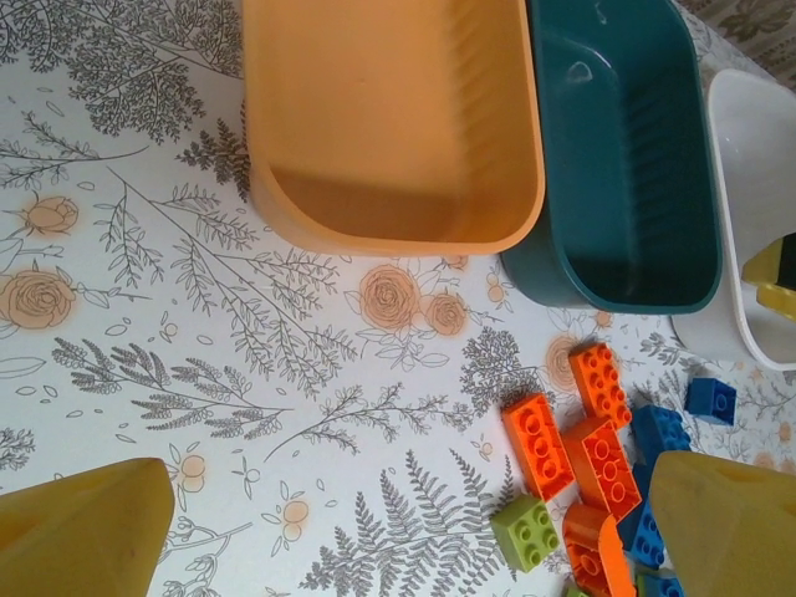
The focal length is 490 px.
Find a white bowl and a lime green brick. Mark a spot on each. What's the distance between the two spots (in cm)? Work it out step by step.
White bowl: pixel (750, 111), depth ~ 43.5 cm
Lime green brick: pixel (524, 529), depth ~ 28.8 cm
Difference across the image ~ 39.3 cm
Depth difference = 43.5 - 28.8 = 14.7 cm
Distance = sqrt(difference across the image**2 + depth difference**2) = sqrt(39.3**2 + 14.7**2) = 42.0 cm
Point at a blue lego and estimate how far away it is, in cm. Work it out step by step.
Pixel: (709, 398)
Opposite edges: (687, 396), (734, 404)
Span in pixels = sqrt((734 - 687)**2 + (404 - 396)**2) = 48 px
True span ~ 3.8 cm
Depth = focal length * true span / span in pixels = 490 * 3.8 / 48 = 38.8 cm
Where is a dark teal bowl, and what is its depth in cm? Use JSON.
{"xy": [623, 241], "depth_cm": 39.3}
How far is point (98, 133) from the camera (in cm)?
23.6
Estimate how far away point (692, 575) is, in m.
0.083
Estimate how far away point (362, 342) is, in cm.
28.3
